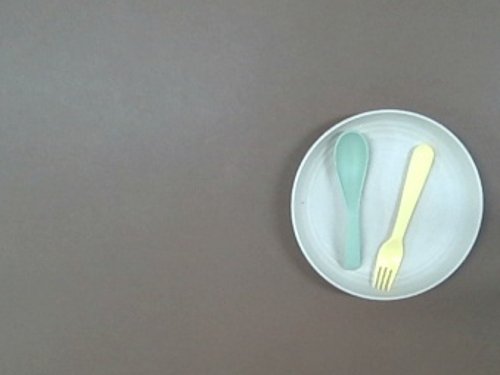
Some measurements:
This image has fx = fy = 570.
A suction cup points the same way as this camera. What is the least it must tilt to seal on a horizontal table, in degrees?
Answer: 6
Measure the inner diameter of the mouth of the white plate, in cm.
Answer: 18.9
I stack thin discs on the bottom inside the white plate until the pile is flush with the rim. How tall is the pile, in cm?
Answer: 1.6
